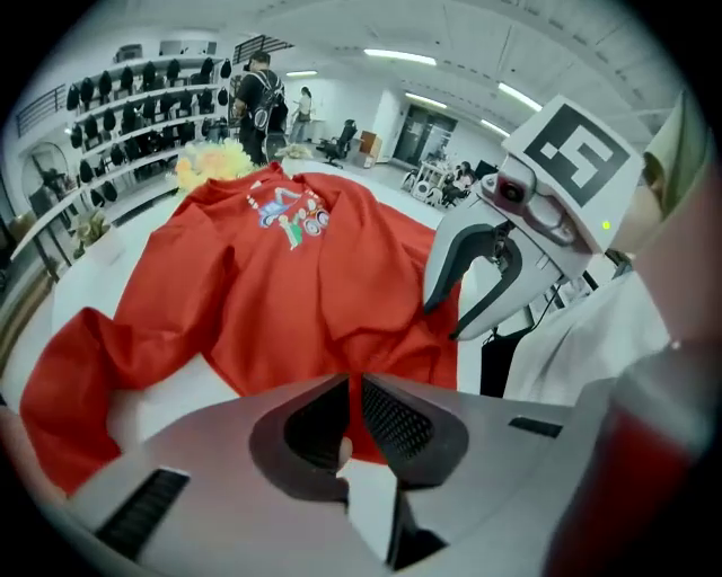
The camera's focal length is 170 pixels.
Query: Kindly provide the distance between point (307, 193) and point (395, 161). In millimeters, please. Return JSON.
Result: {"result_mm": 7475}
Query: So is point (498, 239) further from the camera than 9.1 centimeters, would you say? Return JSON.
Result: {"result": true}
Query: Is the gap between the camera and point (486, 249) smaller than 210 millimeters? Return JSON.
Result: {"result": true}
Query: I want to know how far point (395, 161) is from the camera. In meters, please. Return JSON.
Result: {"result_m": 5.708}
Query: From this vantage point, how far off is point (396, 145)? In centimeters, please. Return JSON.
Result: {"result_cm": 540.3}
